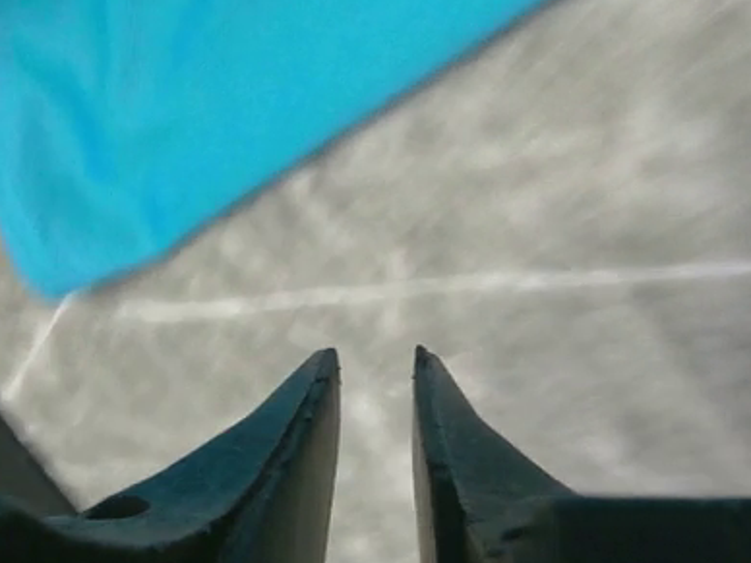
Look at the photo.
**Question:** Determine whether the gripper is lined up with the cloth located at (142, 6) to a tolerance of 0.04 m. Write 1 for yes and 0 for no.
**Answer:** 0

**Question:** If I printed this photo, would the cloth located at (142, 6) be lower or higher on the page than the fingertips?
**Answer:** higher

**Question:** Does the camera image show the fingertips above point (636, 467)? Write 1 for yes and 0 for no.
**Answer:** 1

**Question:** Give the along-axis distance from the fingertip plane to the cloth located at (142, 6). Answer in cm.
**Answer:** around 13.5 cm

